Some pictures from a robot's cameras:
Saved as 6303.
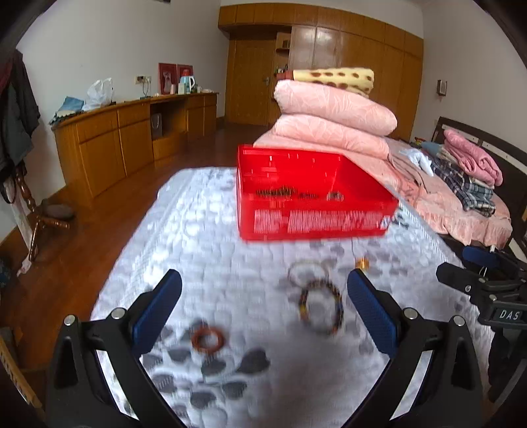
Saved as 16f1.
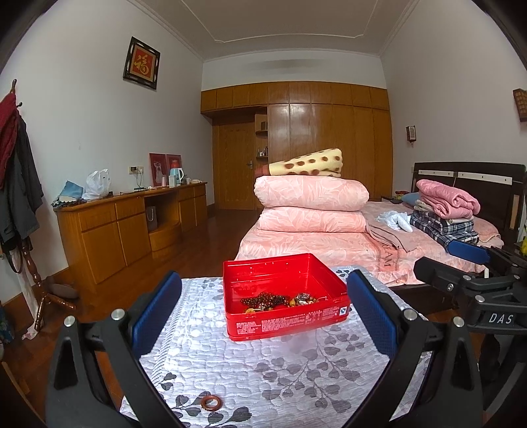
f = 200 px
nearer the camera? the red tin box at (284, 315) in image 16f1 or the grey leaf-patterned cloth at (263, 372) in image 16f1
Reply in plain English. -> Comparing the red tin box at (284, 315) in image 16f1 with the grey leaf-patterned cloth at (263, 372) in image 16f1, the nearer to the camera is the grey leaf-patterned cloth.
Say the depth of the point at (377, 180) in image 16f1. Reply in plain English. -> The point at (377, 180) in image 16f1 is at a depth of 325.4 centimetres.
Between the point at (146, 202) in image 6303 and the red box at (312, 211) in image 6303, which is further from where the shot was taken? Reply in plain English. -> Depth comparison of the red box at (312, 211) in image 6303 and the point at (146, 202) in image 6303: the farther is the point at (146, 202) in image 6303.
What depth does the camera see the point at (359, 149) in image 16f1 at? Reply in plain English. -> Along the camera's viewing axis, the point at (359, 149) in image 16f1 is 321.4 centimetres out.
